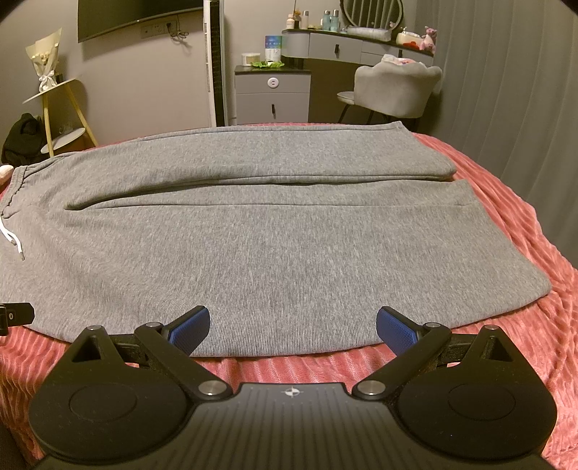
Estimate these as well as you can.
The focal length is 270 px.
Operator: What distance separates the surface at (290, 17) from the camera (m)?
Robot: 1.22 m.
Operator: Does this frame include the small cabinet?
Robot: Yes.
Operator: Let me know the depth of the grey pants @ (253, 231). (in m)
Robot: 0.27 m.
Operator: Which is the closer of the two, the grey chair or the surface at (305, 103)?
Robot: The grey chair.
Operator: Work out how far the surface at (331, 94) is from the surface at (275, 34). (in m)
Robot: 0.58 m.
